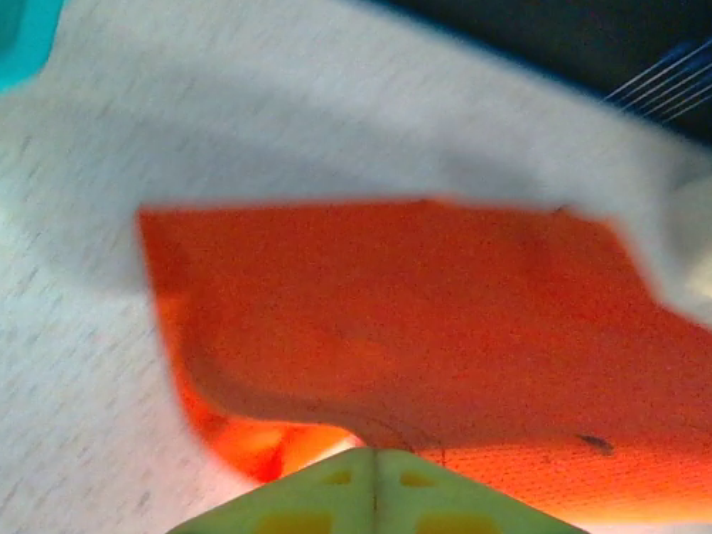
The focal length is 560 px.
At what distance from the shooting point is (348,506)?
0.229ft

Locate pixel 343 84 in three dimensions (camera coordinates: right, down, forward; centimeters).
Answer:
(-1.0, -15.0, 45.9)

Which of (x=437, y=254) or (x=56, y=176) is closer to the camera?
(x=56, y=176)

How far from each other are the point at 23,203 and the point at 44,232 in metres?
0.02

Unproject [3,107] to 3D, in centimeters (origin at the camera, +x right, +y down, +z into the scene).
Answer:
(-20.7, -9.4, 32.7)

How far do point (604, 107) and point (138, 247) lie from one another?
0.56m

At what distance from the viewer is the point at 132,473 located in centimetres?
30.4

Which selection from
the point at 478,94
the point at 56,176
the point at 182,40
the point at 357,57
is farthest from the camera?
the point at 478,94

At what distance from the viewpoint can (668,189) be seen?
0.67m

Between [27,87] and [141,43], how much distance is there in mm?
81

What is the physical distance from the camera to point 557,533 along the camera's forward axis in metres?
0.06

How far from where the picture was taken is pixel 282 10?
450 millimetres

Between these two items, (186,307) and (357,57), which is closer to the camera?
(186,307)

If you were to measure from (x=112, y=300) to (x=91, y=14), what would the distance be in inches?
7.66

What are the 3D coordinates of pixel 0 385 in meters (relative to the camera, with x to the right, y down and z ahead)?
(-0.184, 0.062, 0.287)

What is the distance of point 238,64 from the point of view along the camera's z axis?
1.361ft

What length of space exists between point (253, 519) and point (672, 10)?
2.088 feet

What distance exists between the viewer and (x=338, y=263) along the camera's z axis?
384 millimetres

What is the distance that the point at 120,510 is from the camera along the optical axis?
29.6cm

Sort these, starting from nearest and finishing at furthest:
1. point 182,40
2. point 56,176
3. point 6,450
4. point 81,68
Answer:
point 6,450
point 56,176
point 81,68
point 182,40

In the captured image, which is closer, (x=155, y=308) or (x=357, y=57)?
(x=155, y=308)

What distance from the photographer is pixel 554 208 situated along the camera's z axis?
0.55 m

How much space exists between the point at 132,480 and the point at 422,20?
0.47 metres
